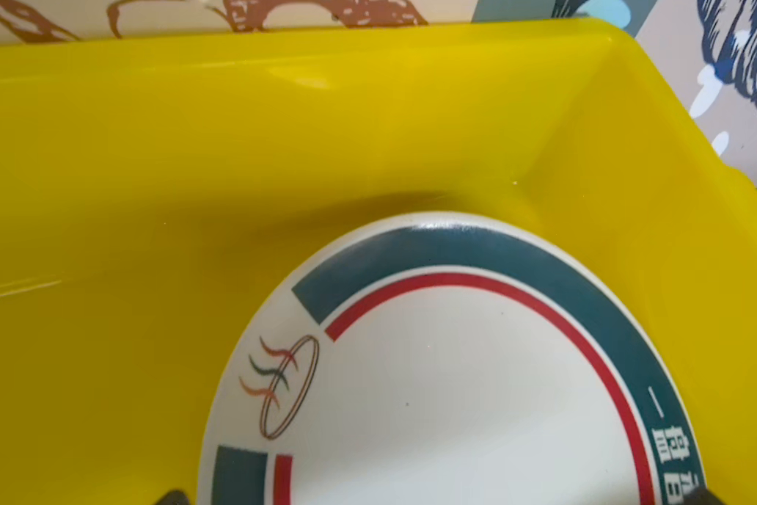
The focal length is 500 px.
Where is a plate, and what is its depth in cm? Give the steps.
Position in the image: (449, 471)
Endpoints: (203, 447), (697, 447)
Size in the image = 697 - 203 = 494 px
True size ≈ 17.9 cm
Distance from the camera = focal length * true size / size in the image = 500 * 17.9 / 494 = 18.1 cm
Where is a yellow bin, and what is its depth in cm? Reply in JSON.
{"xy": [23, 227], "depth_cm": 15.8}
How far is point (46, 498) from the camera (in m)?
0.157
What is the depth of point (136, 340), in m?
0.184
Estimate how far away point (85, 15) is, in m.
0.155
